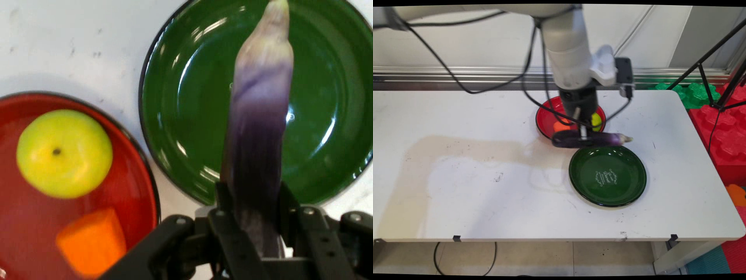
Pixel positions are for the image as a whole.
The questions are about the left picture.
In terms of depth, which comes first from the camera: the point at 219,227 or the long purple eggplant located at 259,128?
point at 219,227
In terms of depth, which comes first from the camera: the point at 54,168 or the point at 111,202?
point at 54,168
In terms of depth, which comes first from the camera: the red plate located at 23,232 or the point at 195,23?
point at 195,23
